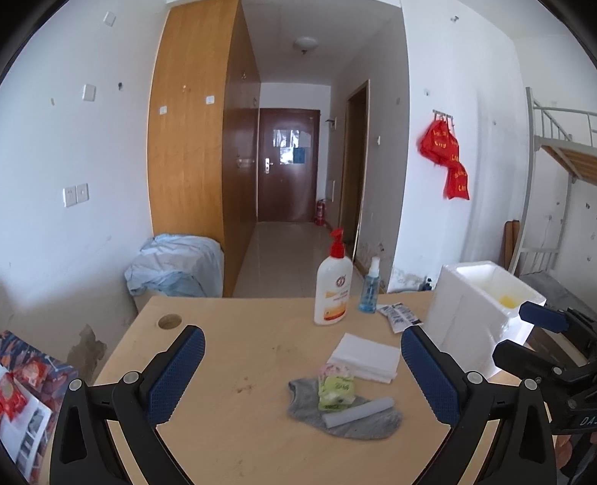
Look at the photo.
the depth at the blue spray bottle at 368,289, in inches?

19.1 inches.

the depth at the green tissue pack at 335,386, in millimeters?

278 millimeters.

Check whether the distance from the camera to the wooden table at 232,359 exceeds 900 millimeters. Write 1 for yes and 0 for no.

0

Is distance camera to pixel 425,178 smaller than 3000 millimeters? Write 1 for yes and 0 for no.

1

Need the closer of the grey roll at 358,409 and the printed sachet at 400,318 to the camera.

The grey roll.

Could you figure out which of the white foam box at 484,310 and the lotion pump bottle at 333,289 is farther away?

The lotion pump bottle.

